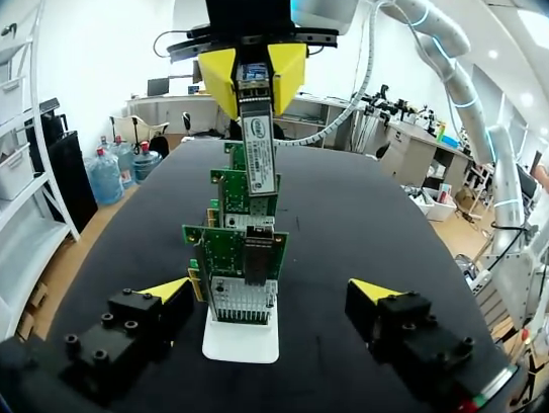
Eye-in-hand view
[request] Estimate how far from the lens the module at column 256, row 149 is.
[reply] 11 centimetres
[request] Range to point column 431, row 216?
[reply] 175 centimetres
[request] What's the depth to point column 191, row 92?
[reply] 214 centimetres
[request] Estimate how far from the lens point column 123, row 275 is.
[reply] 23 centimetres
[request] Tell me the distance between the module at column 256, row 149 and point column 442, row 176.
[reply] 257 centimetres
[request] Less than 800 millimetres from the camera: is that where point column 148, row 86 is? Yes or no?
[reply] no
